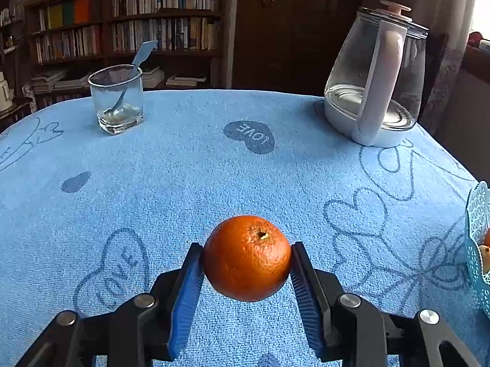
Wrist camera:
Smaller in real life: the orange located at (245, 252) or the small tumbler?
A. the orange
B. the small tumbler

A

Toward the small tumbler: must the orange located at (245, 252) shift left or right in the frame?
A. left
B. right

A

Using the orange located at (245, 252) as the baseline, is the small tumbler farther from the camera or closer to it?
A. closer
B. farther

B

With the small tumbler as the reference, is the orange located at (245, 252) down or up on screen?
A. up
B. down

B

